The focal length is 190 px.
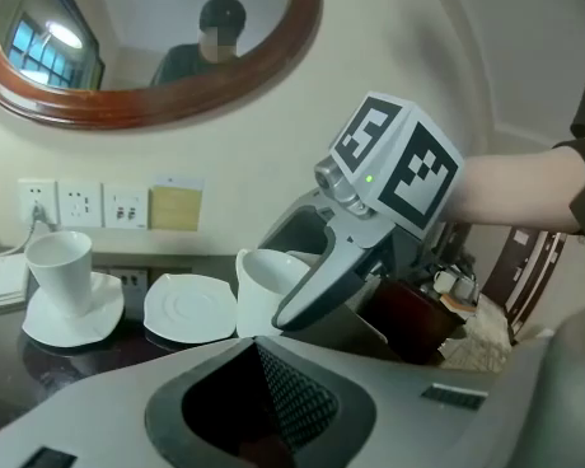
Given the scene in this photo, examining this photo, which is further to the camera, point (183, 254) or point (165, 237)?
point (183, 254)

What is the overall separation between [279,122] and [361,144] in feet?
1.152

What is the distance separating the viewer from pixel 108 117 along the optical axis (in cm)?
19.8

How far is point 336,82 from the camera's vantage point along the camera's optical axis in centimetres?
44.2

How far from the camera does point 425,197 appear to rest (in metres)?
0.114

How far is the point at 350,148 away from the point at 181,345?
27.6 centimetres

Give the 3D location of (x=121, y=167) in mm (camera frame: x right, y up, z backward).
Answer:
(-305, 128, -256)

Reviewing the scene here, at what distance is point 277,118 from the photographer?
1.310ft

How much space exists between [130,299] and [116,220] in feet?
0.565

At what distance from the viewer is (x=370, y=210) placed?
0.439 feet

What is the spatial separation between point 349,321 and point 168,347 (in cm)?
32.3

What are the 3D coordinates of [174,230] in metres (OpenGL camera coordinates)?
(-0.250, 0.008, -0.362)

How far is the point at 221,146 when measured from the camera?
35.6 centimetres

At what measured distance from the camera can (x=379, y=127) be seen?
0.108 metres

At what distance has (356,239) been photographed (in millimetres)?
134

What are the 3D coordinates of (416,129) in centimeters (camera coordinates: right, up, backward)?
(7.0, 5.6, -9.3)

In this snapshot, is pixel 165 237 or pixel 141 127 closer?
pixel 141 127

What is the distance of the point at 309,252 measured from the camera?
24.2 centimetres

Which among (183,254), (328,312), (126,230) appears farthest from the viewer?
(183,254)

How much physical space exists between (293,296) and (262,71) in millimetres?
418

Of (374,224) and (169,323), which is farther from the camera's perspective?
(169,323)

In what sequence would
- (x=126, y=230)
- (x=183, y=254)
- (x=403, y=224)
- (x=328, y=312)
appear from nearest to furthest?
(x=403, y=224) → (x=328, y=312) → (x=126, y=230) → (x=183, y=254)

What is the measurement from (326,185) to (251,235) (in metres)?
0.344
